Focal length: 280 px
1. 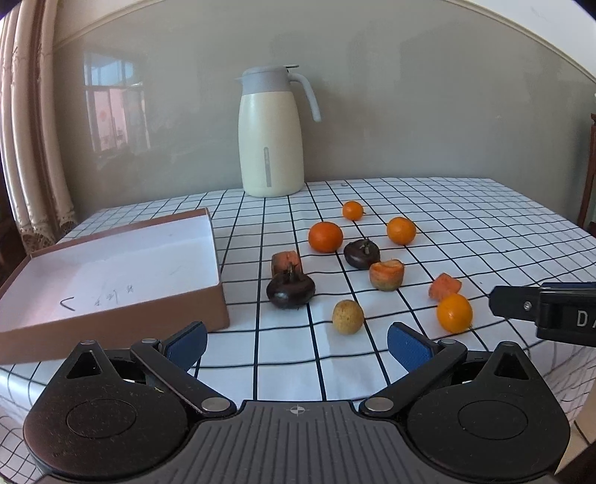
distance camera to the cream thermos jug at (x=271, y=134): 49.1 centimeters
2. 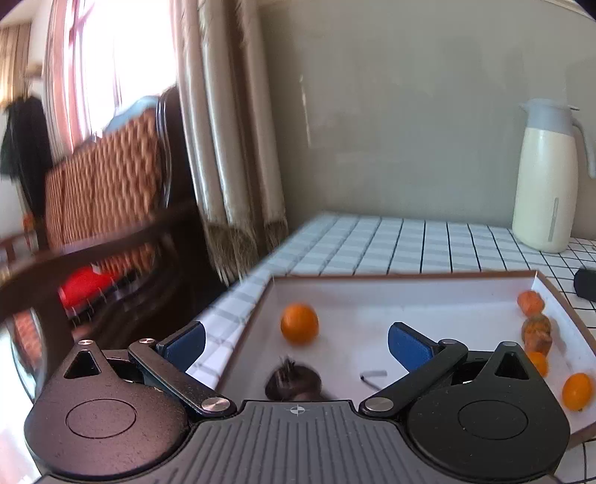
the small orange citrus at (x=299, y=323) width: 3.7 centimeters
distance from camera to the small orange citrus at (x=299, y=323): 25.2 centimeters
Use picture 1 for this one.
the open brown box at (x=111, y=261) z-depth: 34.8 centimeters
